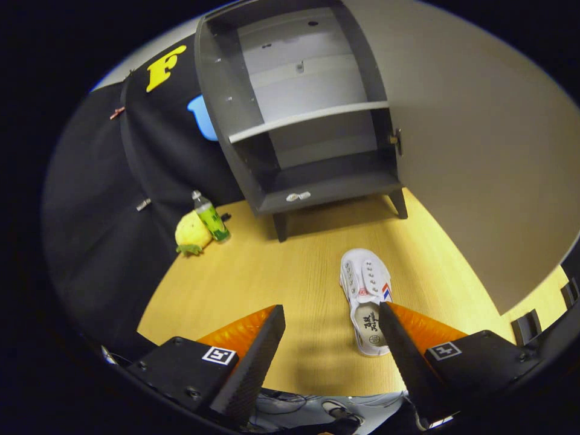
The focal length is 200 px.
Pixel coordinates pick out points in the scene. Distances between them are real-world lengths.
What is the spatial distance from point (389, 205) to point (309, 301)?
0.36 metres

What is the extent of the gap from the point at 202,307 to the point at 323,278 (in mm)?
328

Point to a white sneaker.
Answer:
(365, 299)

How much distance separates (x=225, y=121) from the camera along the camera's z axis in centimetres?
36.0

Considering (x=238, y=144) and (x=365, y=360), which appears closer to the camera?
(x=365, y=360)

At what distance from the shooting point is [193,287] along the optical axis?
1.642 ft

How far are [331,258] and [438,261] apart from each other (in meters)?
0.23

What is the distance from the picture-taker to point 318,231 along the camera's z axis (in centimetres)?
51.1

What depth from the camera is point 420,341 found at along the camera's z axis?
66mm

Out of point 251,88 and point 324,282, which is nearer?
point 324,282

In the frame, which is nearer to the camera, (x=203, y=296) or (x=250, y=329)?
(x=250, y=329)

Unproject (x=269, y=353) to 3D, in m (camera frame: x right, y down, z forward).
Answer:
(-0.018, 0.095, 0.095)

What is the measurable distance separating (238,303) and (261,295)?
0.213ft

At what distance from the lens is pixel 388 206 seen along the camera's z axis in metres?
0.49

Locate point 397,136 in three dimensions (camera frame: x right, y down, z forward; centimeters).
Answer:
(19.4, -18.2, 30.6)

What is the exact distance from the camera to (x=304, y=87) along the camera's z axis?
481 mm

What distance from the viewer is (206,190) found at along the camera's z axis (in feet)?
2.74

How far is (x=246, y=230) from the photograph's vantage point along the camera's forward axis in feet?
2.09
